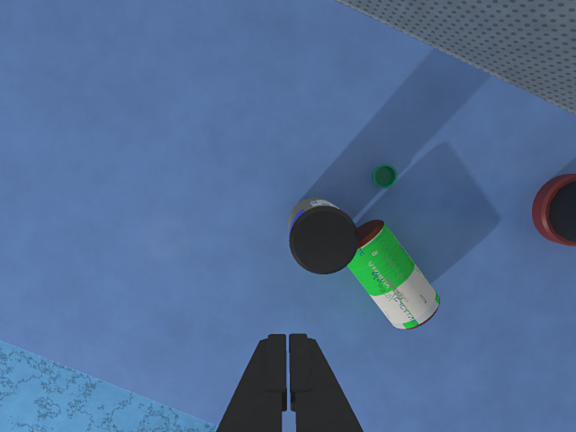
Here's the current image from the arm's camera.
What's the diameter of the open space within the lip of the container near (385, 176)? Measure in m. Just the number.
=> 0.025
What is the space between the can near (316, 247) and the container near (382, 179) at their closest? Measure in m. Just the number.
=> 0.056
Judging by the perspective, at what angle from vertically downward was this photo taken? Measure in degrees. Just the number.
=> 7
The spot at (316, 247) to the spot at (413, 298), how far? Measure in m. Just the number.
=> 0.146
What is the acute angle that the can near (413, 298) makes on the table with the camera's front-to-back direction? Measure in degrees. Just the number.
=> 34
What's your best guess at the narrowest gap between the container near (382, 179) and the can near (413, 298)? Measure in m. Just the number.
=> 0.039
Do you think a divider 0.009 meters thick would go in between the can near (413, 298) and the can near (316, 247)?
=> No.
